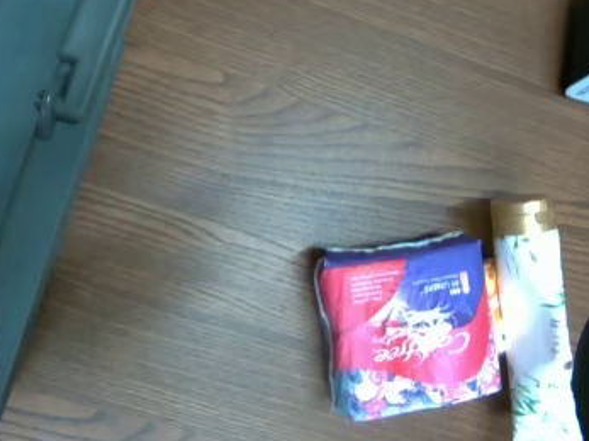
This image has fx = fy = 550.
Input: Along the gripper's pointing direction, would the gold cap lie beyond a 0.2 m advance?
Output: Yes
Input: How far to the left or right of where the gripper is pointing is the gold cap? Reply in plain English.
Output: I need to move sideways to line up with the gold cap, and the move is 0.20 m right.
